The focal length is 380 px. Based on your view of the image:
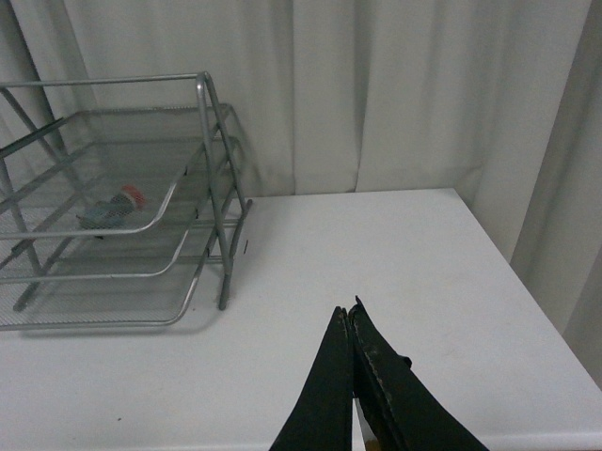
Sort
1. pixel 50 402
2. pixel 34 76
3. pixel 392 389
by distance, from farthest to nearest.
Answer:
pixel 34 76 > pixel 50 402 > pixel 392 389

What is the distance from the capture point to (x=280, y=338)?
1.456 ft

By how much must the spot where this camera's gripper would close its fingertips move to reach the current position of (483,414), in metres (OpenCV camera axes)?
(0.166, 0.154, 0.254)

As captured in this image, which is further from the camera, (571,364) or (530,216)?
(530,216)

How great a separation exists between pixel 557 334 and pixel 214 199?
440 mm

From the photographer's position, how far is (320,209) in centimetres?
68.6

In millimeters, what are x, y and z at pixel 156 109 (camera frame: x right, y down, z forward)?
(-240, -200, 618)

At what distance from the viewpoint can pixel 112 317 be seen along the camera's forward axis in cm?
49.1

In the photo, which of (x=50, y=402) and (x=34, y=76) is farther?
(x=34, y=76)

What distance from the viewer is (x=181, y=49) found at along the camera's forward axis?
55.1 cm

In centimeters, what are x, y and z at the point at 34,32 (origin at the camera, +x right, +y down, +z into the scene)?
(-39.6, -29.3, 55.0)

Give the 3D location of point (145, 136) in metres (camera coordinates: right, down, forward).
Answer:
(-0.271, -0.162, 0.646)

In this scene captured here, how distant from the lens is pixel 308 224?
64.5 cm

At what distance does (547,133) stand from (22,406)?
0.787 metres

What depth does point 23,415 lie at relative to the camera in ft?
1.255

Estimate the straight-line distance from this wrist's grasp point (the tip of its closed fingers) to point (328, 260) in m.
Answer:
0.462

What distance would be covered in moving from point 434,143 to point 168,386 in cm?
55.6

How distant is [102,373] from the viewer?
41.8cm

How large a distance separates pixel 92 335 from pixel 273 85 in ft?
1.463

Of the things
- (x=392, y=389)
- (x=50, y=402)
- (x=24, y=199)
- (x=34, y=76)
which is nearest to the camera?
(x=392, y=389)

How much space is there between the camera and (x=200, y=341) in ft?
1.464

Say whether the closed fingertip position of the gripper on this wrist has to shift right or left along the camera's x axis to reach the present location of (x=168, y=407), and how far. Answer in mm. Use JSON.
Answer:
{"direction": "left", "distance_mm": 143}

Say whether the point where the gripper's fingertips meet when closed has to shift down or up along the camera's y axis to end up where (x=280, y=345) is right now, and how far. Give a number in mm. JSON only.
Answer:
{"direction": "down", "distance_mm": 112}

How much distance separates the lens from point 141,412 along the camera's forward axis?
0.375m

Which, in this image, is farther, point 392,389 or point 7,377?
point 7,377

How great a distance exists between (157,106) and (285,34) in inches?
9.42

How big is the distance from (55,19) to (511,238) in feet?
2.670
